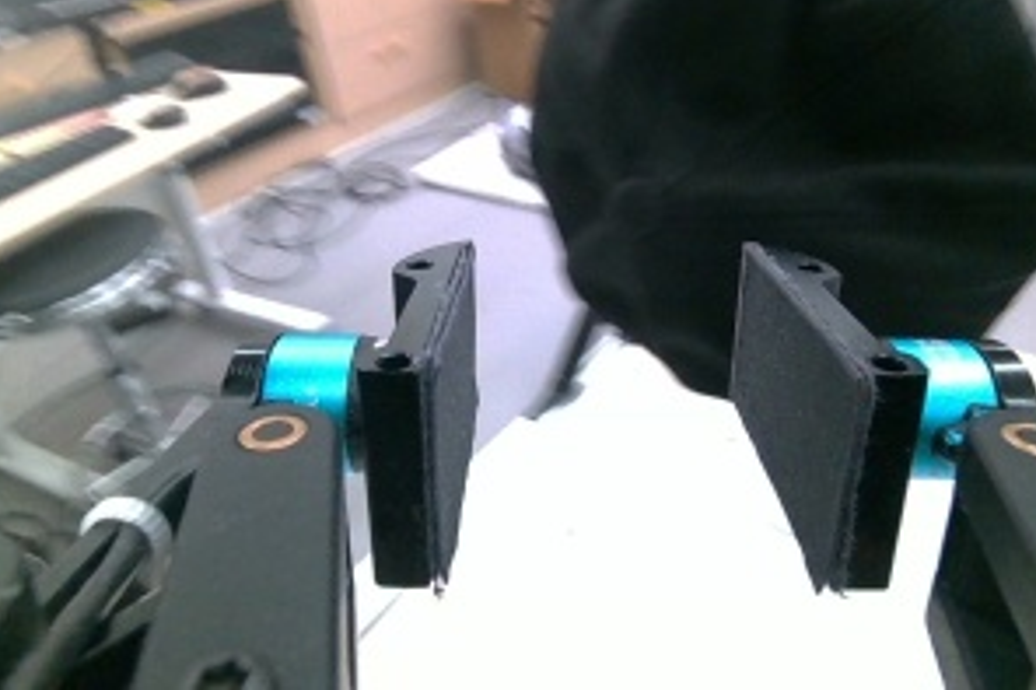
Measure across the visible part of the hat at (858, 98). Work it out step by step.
Physical size ≈ 18.5 cm
Edge pixels: (547, 196), (1035, 43)
Apparent size = √((1035 − 547)² + (196 − 43)²) = 511 px
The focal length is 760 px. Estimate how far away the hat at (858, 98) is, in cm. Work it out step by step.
Depth = focal length × physical size ÷ apparent size = 760 × 18.5 ÷ 511 = 27.5 cm
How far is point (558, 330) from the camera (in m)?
1.790
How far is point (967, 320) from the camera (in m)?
0.266
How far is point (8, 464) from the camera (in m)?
1.519
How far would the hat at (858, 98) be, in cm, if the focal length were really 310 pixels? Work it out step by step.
Depth = focal length × physical size ÷ apparent size = 310 × 18.5 ÷ 511 = 11.2 cm
